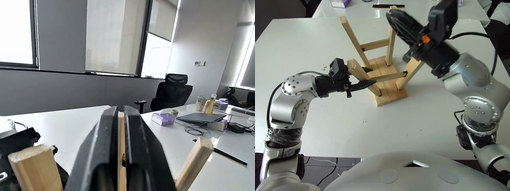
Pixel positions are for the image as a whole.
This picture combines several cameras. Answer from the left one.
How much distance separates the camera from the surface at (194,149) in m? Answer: approx. 0.118 m
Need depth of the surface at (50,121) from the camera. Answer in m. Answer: approx. 0.668 m
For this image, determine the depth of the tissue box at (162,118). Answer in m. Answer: approx. 0.784 m
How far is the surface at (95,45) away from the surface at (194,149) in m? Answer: approx. 1.692 m
